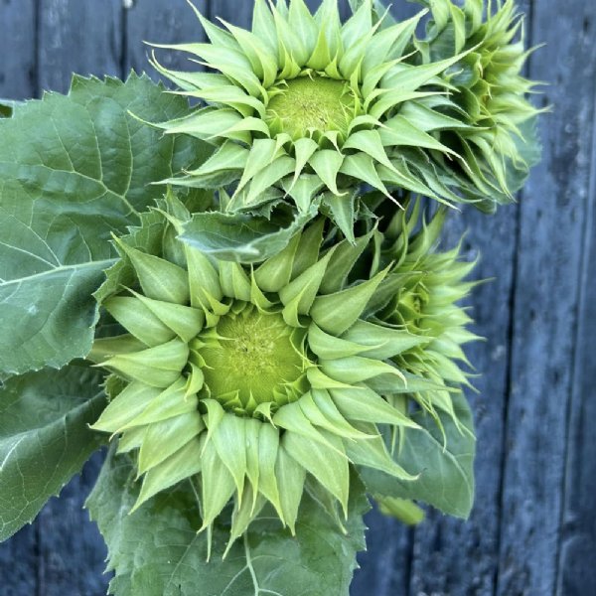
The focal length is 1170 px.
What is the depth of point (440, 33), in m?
0.528
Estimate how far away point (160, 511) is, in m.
0.556
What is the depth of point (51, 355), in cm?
51.7
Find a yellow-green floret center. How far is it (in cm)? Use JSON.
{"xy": [251, 360], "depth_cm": 50.9}
